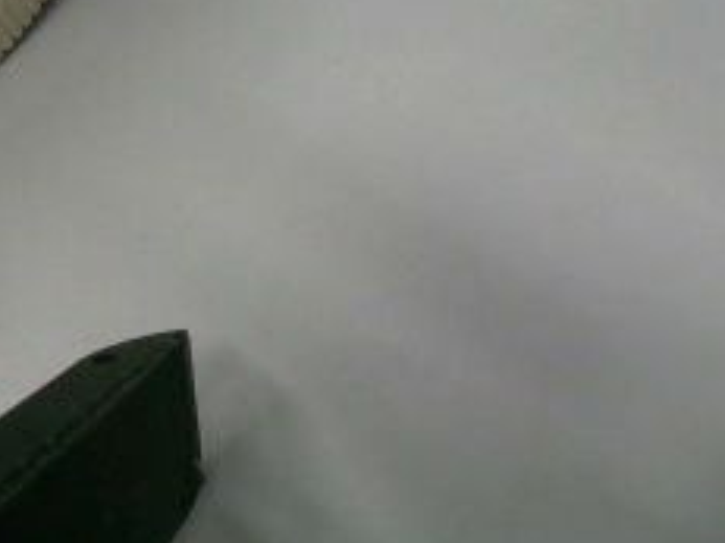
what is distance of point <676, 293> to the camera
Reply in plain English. Point <676, 293> is at a depth of 107 mm.
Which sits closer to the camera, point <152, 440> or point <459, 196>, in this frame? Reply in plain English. Of point <152, 440> and point <459, 196>, the one in front from the camera's view is point <152, 440>.
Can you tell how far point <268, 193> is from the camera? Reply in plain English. The camera sees point <268, 193> at a depth of 127 mm.
